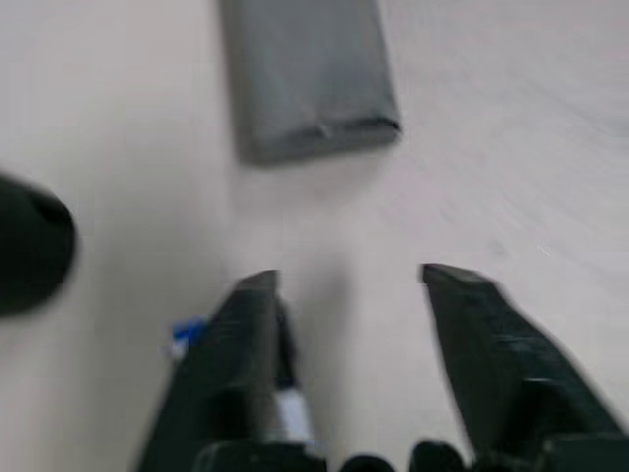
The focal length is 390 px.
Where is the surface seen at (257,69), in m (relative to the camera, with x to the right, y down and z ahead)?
(-0.022, -0.064, 0.145)

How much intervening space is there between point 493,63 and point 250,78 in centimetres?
9.8

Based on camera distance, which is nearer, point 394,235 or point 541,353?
point 541,353

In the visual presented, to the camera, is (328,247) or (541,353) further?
(328,247)

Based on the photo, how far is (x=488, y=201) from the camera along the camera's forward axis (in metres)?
0.148

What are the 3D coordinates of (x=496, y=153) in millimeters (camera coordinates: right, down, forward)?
(71, -33, 150)

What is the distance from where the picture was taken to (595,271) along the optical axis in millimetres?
140

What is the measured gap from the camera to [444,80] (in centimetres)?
15.5

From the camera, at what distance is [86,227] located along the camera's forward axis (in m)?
0.164

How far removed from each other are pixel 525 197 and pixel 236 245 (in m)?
0.114

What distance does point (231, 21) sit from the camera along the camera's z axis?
6.64 inches

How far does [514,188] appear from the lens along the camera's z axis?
14.8 centimetres

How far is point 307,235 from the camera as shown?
153 mm

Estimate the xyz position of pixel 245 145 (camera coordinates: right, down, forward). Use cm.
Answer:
(-2.9, -3.9, 16.0)

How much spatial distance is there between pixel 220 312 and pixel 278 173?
0.091 meters

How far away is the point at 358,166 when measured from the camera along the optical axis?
0.508 feet

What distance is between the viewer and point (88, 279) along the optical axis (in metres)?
0.162

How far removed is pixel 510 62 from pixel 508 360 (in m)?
0.137

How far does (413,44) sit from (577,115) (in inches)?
2.78

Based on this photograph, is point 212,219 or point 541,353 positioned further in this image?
point 212,219
